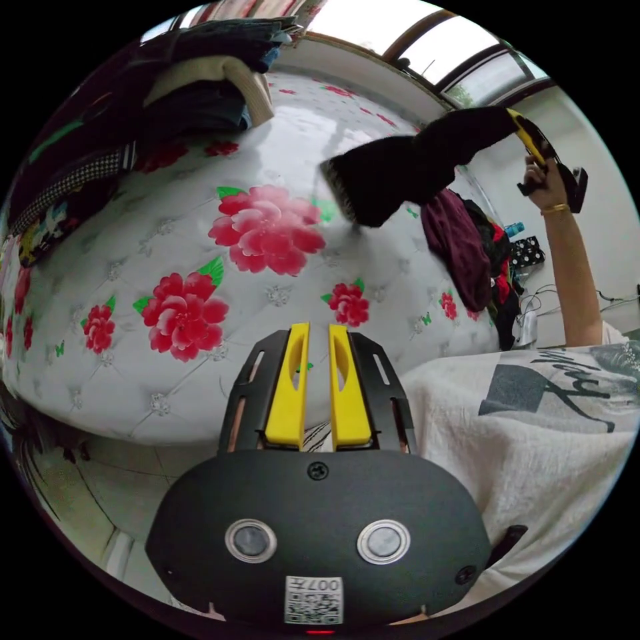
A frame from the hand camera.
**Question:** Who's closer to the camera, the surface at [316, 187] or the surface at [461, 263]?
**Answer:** surface at [316, 187]

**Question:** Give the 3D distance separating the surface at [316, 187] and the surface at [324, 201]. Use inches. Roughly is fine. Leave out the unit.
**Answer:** 2

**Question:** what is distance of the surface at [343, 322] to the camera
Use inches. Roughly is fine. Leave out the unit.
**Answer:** 14

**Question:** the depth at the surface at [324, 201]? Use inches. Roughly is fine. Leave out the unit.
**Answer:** 16

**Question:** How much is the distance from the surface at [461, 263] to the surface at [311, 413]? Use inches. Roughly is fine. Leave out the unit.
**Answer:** 28

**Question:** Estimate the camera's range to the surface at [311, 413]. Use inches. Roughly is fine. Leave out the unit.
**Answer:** 12

